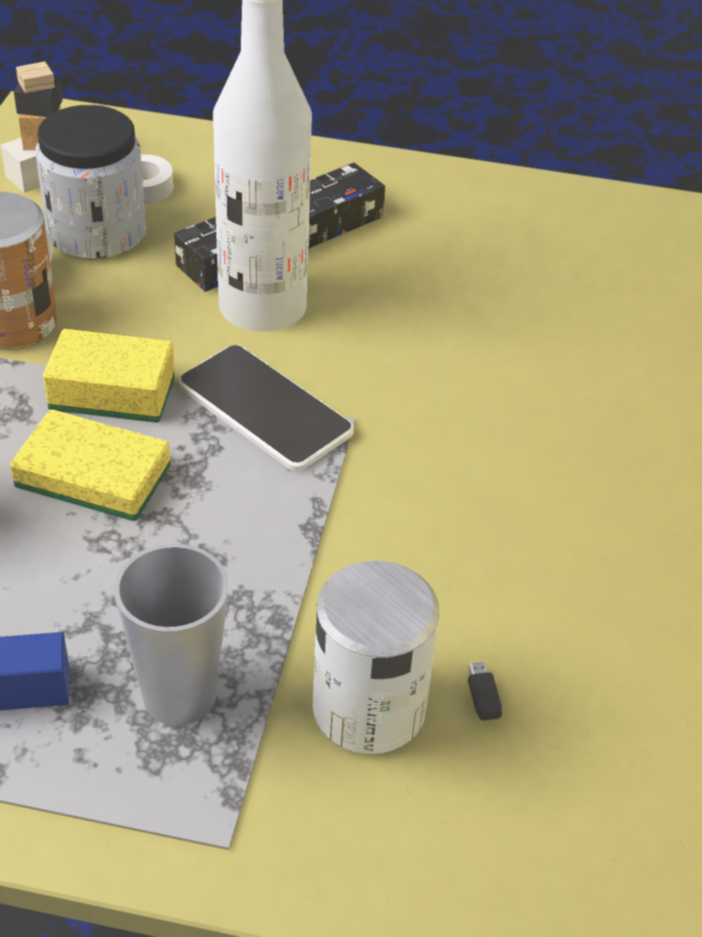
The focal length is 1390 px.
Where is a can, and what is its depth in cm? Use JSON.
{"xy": [374, 655], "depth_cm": 80.8}
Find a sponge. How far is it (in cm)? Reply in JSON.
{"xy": [110, 375], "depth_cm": 106.9}
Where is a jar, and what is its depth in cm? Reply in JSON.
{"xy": [90, 181], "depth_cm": 117.3}
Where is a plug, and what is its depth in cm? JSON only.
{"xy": [483, 692], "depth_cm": 91.1}
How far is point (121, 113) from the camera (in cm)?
120.6
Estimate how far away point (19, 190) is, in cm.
130.8
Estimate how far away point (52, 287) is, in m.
1.143
